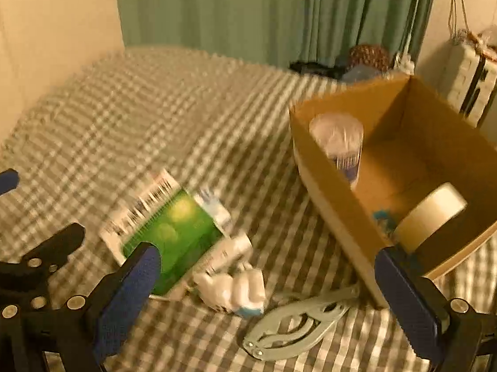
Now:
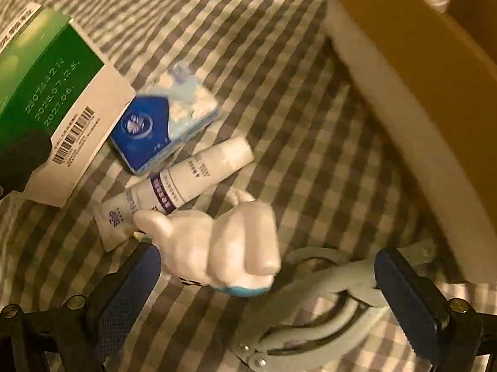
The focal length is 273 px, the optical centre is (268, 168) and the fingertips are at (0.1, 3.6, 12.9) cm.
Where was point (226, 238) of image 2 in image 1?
[239, 283]
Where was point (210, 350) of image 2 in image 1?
[230, 347]
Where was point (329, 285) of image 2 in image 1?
[296, 310]
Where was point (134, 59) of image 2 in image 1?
[173, 181]
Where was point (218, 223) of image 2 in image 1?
[235, 278]
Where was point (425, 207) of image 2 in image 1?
[353, 266]
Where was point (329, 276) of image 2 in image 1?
[296, 305]
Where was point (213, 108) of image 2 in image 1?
[227, 217]
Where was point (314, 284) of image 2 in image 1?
[288, 309]
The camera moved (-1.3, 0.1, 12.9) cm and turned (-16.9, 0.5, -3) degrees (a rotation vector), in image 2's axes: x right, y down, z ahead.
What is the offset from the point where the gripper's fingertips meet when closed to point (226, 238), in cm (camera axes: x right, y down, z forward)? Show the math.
In image 1: (239, 283)
Lens distortion: too large to triangulate
Estimated depth ≈ 10.7 cm
Right of the camera = (x - centre x) * depth / focal length = (226 - 268) * 10.7 / 273 = -1.6 cm
Down from the camera = (y - centre y) * depth / focal length = (238 - 168) * 10.7 / 273 = 2.7 cm
Offset = (right, down, depth) - fingertips = (-1.6, 2.7, 10.7) - (0.1, 3.6, 12.9) = (-1.7, -0.9, -2.2) cm
Is that point where the fingertips would close? maybe
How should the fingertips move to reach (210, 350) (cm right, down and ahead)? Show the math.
In image 1: (230, 347)
Lens distortion: too large to triangulate
Estimated depth ≈ 11.1 cm
Right of the camera ≈ -2.9 cm
Down from the camera ≈ 9.0 cm
Offset = (right, down, depth) - fingertips = (-2.9, 9.0, 11.1) - (0.1, 3.6, 12.9) = (-3.0, 5.4, -1.8) cm
Is that point where the fingertips would close? no
